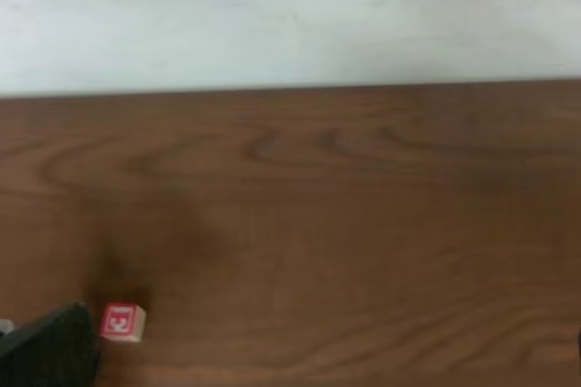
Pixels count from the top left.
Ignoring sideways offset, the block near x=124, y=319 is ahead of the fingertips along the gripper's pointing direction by 0.295 metres.
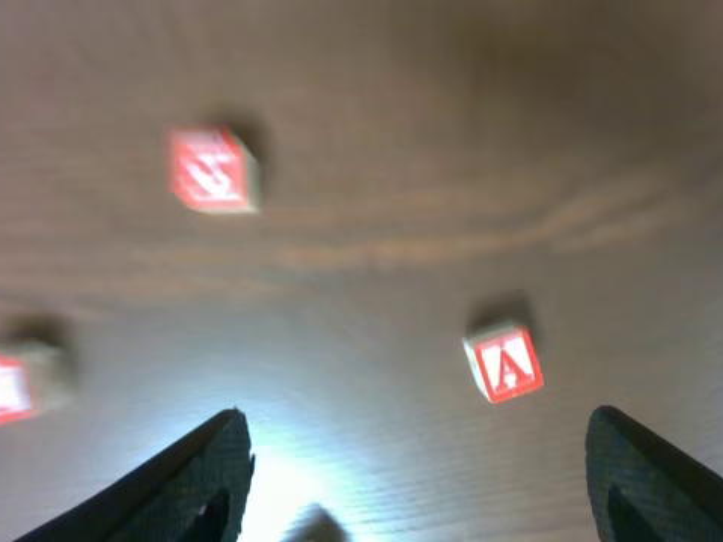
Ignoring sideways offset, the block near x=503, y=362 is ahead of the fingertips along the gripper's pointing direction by 0.134 metres.
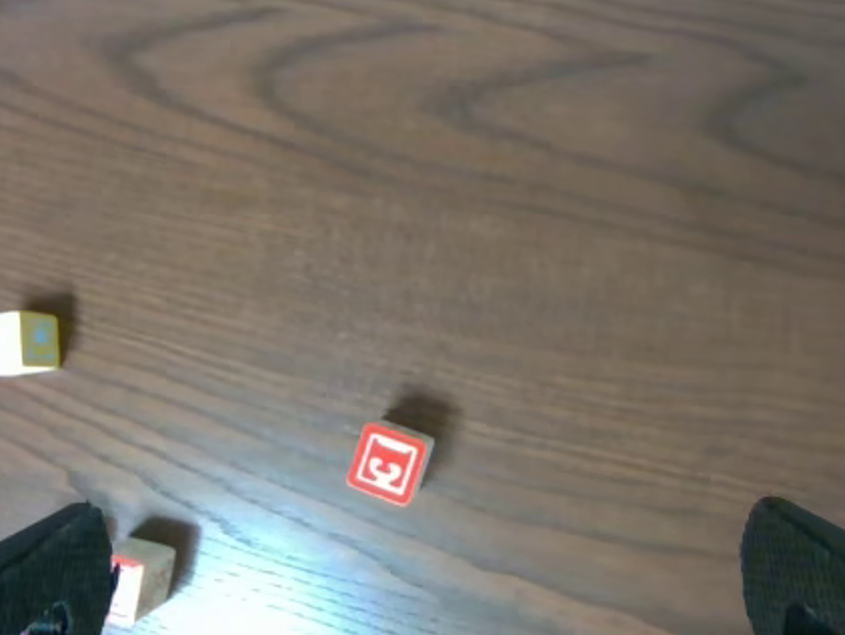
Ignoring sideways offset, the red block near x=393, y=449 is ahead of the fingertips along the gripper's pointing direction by 0.170 metres.
